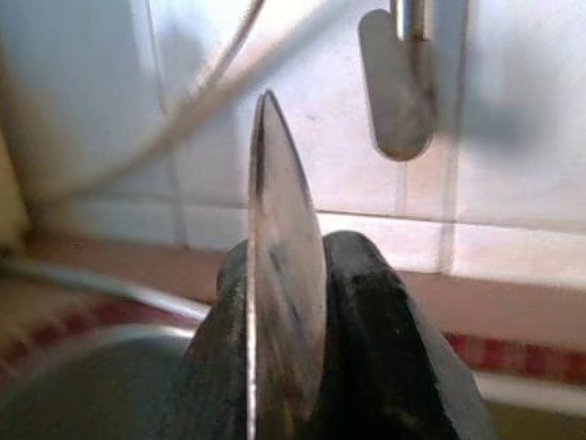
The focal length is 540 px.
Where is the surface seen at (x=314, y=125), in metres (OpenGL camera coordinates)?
(0.013, 0.060, -0.342)

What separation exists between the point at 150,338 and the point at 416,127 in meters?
0.20

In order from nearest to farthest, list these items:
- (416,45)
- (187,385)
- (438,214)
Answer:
(187,385) → (416,45) → (438,214)

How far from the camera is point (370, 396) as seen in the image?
2.43 inches

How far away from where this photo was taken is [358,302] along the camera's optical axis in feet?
0.23

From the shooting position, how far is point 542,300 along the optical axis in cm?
32.7

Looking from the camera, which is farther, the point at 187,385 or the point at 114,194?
the point at 114,194

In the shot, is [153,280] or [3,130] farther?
[3,130]

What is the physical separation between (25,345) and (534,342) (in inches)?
11.49

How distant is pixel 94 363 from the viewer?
12.73 inches

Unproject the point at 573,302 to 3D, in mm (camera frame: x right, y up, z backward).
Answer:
(164, -49, -324)

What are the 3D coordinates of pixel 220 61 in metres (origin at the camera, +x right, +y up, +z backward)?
(-0.046, 0.100, -0.337)

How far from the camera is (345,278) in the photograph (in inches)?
2.94

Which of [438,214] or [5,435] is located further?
[438,214]

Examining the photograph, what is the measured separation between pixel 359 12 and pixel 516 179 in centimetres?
13.4

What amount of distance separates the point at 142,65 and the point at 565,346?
0.31 meters

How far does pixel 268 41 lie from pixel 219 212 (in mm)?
125

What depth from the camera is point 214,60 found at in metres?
0.34

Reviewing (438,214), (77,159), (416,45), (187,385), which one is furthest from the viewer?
(77,159)

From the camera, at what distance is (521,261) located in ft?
1.12

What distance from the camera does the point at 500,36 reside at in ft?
0.97

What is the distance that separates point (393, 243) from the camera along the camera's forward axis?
1.179 ft

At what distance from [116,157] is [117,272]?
0.282 ft
